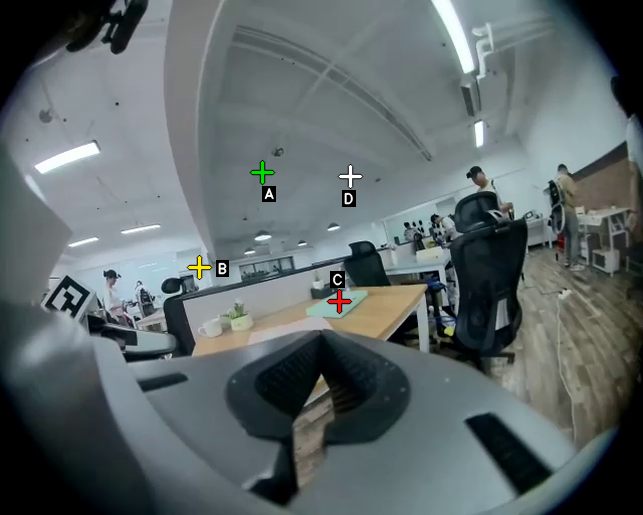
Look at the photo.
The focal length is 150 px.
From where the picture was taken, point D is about 4.42 m away.
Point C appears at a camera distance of 0.84 m.
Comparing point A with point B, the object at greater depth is point B.
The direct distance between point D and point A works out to 2.67 m.
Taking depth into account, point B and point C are 5.43 m apart.
